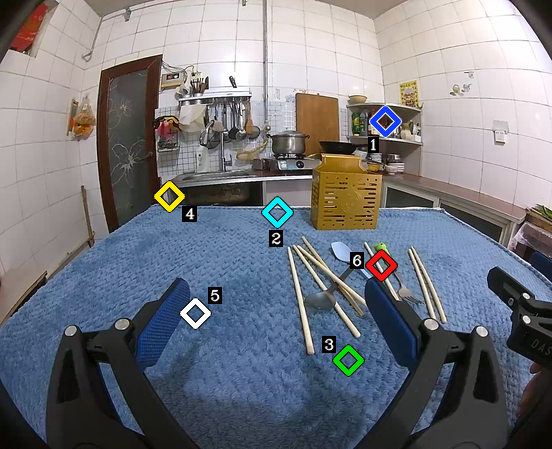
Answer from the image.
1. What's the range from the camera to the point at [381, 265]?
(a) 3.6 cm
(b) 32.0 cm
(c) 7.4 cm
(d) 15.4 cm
b
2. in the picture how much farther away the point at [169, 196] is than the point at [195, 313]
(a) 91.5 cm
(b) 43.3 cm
a
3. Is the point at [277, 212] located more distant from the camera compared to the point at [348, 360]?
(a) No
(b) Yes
b
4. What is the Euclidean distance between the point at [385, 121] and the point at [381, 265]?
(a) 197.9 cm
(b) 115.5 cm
a
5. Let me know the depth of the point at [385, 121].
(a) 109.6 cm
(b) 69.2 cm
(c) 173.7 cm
c
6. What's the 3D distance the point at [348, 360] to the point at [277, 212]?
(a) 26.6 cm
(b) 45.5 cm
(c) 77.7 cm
b
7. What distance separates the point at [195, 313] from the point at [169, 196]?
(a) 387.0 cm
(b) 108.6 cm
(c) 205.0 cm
b
